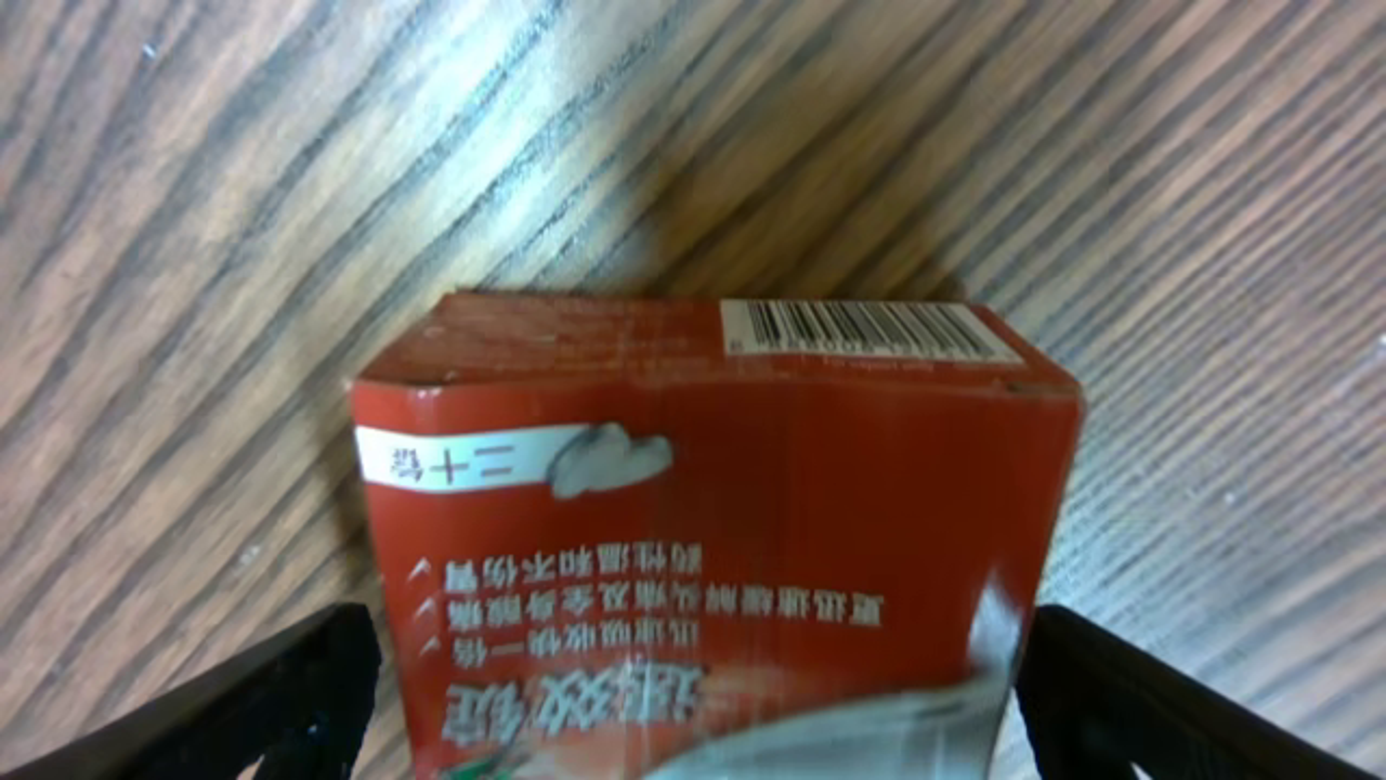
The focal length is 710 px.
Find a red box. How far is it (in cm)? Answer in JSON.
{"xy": [715, 497], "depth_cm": 6.8}
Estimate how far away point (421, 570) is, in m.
0.070
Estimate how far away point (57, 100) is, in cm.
8.5
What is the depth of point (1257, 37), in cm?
8.2
